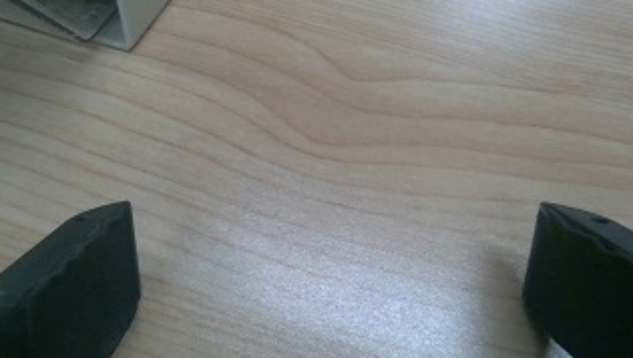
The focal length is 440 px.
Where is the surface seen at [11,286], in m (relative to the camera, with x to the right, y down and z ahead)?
(-0.041, 0.014, 0.056)

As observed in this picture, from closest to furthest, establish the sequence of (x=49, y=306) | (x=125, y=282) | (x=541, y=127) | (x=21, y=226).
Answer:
(x=49, y=306)
(x=125, y=282)
(x=21, y=226)
(x=541, y=127)

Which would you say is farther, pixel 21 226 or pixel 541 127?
pixel 541 127

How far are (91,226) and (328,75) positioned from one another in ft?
0.272

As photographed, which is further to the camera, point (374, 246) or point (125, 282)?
point (374, 246)

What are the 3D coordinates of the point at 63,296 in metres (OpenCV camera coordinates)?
(-0.037, 0.017, 0.061)

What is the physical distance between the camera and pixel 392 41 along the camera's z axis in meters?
0.140

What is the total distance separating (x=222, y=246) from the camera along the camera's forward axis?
10.5 cm

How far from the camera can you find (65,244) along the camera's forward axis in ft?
0.218

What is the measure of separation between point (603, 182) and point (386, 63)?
0.068 m

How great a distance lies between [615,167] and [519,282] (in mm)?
46

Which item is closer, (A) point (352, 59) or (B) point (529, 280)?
(B) point (529, 280)

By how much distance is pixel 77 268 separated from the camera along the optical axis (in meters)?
0.064

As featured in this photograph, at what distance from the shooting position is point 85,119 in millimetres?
120

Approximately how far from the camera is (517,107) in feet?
0.426

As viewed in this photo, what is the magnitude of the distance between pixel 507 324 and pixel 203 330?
0.224 feet

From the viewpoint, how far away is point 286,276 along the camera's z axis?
0.102 meters

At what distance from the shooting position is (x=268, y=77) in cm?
13.1

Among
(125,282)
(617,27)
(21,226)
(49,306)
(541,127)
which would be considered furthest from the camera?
(617,27)

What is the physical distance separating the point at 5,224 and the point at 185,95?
0.058 metres

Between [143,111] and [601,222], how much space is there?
11.2 centimetres

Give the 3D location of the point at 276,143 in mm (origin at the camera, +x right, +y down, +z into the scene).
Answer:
(-11, -9, 120)

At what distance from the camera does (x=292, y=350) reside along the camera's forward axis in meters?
0.094
